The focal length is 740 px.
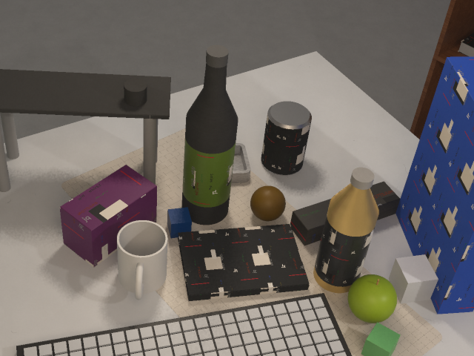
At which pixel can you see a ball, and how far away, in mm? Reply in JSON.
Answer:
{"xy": [267, 203], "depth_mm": 1157}

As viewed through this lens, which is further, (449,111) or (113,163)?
(113,163)

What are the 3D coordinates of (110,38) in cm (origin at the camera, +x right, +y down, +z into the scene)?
(-52.0, -57.5, 305.2)

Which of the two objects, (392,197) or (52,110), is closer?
(52,110)

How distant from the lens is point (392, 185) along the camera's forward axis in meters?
1.28

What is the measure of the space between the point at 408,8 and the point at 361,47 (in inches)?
17.70

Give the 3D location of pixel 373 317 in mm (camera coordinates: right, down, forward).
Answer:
(190, 193, 1029)

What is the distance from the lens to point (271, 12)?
3.31m

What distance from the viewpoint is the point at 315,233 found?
1.16m

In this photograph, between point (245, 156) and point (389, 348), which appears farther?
point (245, 156)

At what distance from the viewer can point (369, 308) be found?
3.360 ft

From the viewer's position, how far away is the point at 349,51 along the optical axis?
313.3cm

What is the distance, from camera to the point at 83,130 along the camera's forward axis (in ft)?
4.34

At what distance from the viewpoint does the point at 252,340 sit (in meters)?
1.00

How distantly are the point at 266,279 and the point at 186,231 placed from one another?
15.1 cm

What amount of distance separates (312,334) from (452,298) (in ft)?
0.70

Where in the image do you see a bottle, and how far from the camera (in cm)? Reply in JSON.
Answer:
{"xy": [209, 144], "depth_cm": 106.4}

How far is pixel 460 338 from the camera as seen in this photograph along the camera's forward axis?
3.471 feet

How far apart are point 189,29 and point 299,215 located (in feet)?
6.99
